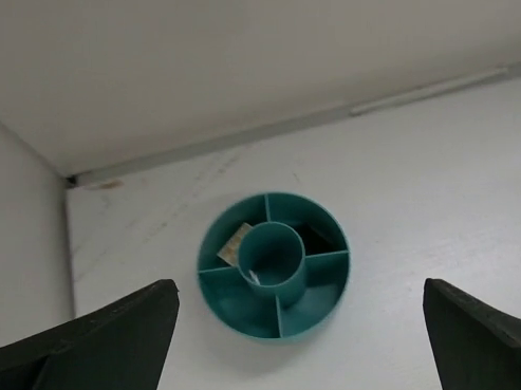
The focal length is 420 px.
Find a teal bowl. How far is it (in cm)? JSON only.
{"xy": [248, 323], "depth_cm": 44.9}
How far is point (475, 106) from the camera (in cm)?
56.7
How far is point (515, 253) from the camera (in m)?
0.493
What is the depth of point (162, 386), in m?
0.451
